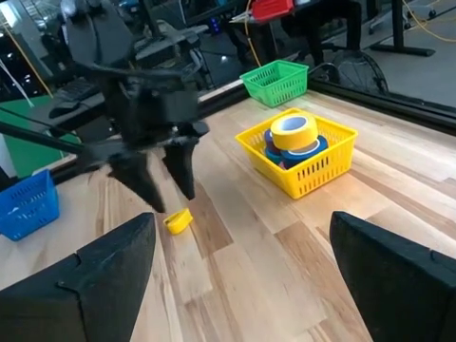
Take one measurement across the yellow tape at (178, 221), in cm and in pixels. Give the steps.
Physical span: about 3.7 cm
Opposite edges: (167, 228), (191, 216)
Span in the image = sqrt((191 - 167)^2 + (228 - 216)^2) = 27 px
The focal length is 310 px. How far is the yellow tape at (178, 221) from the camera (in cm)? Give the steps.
Distance = focal length * physical span / span in the image = 310 * 3.7 / 27 = 42.5 cm
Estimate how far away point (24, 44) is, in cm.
316.2
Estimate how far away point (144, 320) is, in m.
0.324
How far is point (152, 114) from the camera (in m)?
0.347
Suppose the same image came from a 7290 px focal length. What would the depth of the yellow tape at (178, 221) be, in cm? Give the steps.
Distance = focal length * physical span / span in the image = 7290 * 3.7 / 27 = 999.0 cm
